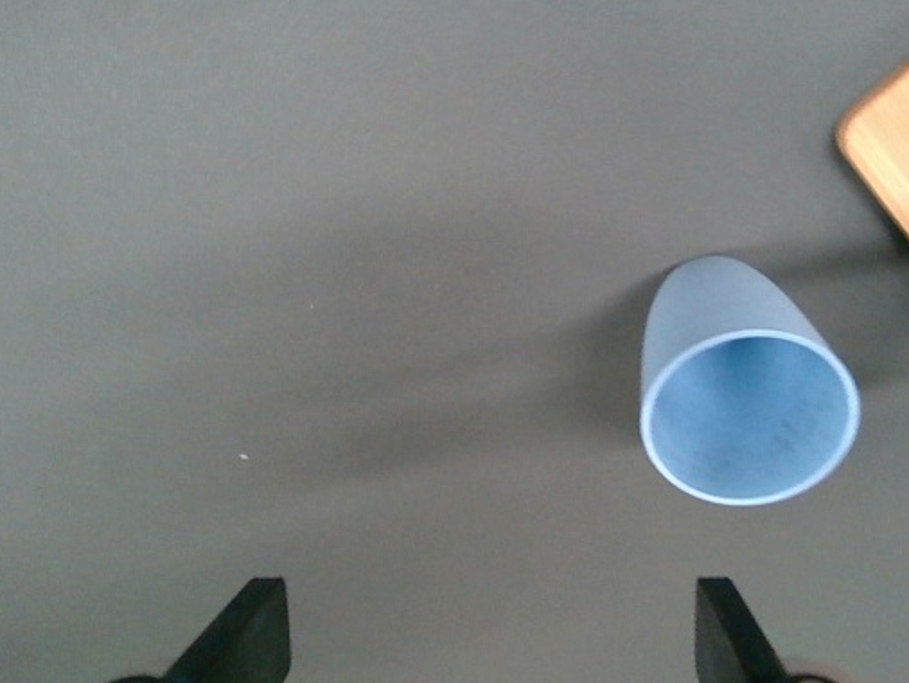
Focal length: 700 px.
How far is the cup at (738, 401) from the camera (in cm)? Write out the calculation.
Real size ≈ 10.1 cm
Edges: (654, 300), (808, 485)
Apparent size = √((808 - 654)² + (485 - 300)²) = 241 px
Distance = focal length · real size / apparent size = 700 · 10.1 / 241 = 29.3 cm
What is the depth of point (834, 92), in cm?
29.9
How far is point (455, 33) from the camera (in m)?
0.294
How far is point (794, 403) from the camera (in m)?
0.303
